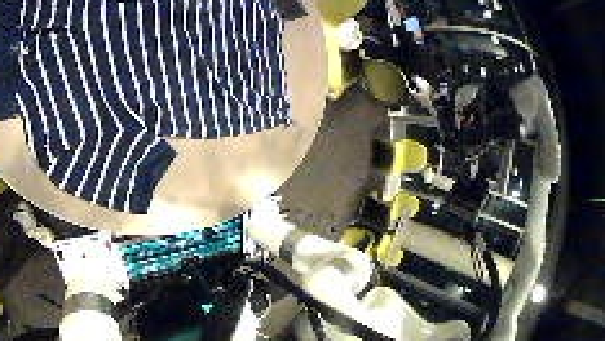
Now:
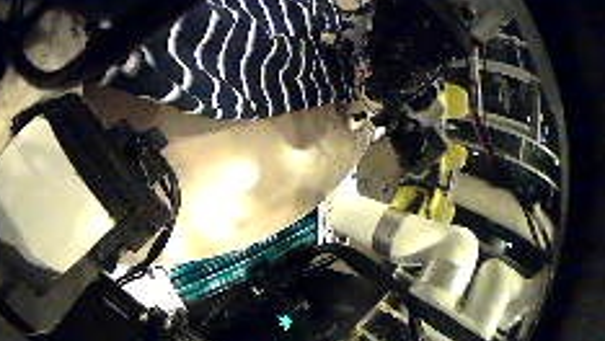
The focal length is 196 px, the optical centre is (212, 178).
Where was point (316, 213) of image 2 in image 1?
[240, 225]
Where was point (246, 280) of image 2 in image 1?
[180, 269]
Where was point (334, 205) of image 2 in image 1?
[256, 222]
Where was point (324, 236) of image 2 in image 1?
[248, 246]
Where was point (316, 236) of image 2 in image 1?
[241, 245]
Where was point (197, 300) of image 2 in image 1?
[139, 279]
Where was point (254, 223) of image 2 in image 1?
[186, 217]
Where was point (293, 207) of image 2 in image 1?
[216, 213]
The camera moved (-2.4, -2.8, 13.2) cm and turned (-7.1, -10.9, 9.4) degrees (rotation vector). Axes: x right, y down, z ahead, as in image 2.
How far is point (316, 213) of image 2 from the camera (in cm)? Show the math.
Match in image 1: (240, 225)
Lens distortion: too large to triangulate
Depth: about 38.1 cm
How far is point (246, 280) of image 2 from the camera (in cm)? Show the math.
Match in image 1: (180, 269)
Lens distortion: too large to triangulate
Depth: about 35.7 cm
